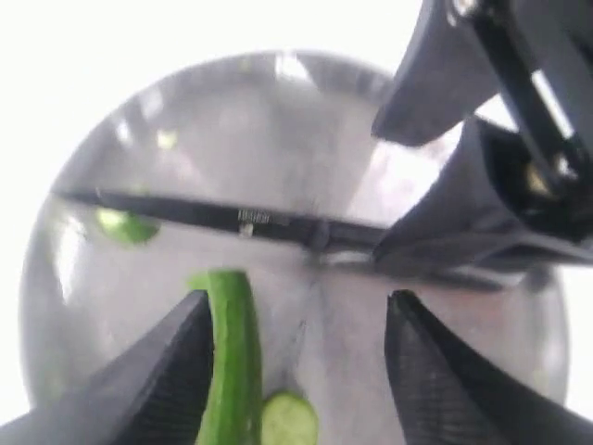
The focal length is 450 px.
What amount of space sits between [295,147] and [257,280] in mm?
79

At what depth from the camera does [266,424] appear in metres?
0.191

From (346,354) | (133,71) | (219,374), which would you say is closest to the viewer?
(219,374)

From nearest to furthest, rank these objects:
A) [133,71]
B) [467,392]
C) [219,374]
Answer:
[467,392] → [219,374] → [133,71]

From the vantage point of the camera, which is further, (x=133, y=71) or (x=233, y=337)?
(x=133, y=71)

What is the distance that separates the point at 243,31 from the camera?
28.4 cm

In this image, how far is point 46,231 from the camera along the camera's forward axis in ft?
0.679

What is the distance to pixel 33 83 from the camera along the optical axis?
23.7 centimetres

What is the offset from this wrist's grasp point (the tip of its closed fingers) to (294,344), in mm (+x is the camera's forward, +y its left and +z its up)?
(90, 2, -33)

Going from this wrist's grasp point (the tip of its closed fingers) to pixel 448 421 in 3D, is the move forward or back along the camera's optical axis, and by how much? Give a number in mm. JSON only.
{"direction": "back", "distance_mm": 43}

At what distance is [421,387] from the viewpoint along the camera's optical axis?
92mm

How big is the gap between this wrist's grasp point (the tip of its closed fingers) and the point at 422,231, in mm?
60

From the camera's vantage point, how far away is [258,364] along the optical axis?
19.0 centimetres

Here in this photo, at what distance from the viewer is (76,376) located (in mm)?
184

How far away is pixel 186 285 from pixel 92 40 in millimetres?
150

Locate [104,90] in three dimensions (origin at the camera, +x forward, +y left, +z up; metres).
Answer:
(0.245, 0.102, 0.059)

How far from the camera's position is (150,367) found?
0.262 feet

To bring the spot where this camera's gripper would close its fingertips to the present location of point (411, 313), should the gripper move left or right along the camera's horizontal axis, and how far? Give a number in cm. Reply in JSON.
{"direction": "right", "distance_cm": 2.4}

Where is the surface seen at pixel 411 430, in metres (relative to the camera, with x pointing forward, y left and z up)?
(0.099, -0.025, -0.049)

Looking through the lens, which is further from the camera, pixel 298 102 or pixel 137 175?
pixel 298 102

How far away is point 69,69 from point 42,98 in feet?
0.075

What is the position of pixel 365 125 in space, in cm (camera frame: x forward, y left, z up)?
(27.1, -4.2, 4.5)

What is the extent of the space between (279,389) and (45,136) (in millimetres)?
164

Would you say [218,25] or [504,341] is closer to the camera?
[504,341]

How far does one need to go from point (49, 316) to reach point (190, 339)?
128 mm

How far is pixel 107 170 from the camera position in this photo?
225 millimetres

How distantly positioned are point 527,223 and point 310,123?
0.162m
